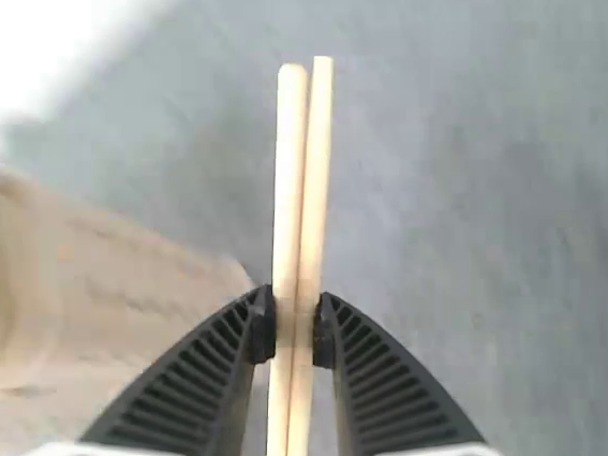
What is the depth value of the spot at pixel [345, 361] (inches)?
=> Its depth is about 4.1in.
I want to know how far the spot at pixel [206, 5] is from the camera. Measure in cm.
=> Roughly 40.6cm.
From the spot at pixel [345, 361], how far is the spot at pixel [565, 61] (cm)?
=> About 24.1cm.
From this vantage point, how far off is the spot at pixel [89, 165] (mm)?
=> 419mm, roughly.
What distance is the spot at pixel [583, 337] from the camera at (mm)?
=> Looks like 229mm.
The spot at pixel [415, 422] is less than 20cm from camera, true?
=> Yes
